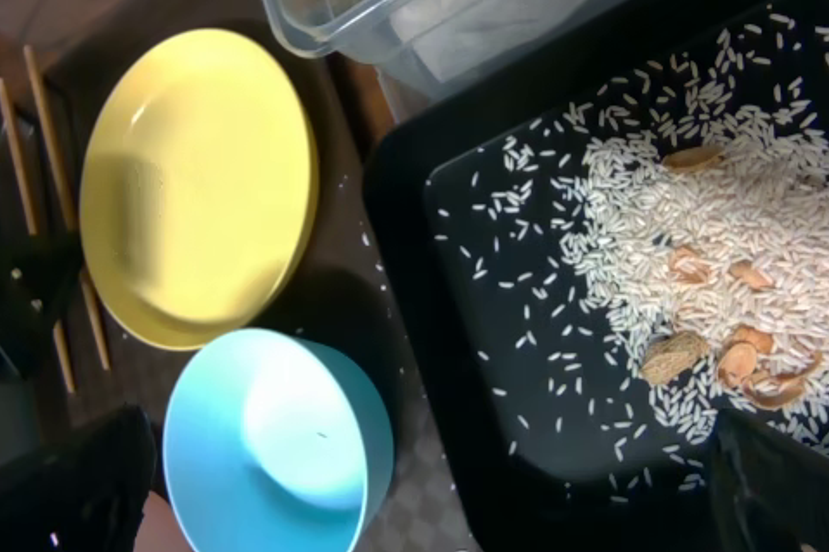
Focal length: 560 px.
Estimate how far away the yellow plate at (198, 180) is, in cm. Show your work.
True span ~ 18.2 cm
Edges: (185, 348), (212, 29)
Span in pixels = sqrt((212 - 185)**2 + (348 - 29)**2) = 320 px
Depth = focal length * true span / span in pixels = 560 * 18.2 / 320 = 31.9 cm
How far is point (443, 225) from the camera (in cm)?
26.7
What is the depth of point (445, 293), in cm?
26.0
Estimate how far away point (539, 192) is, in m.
0.247
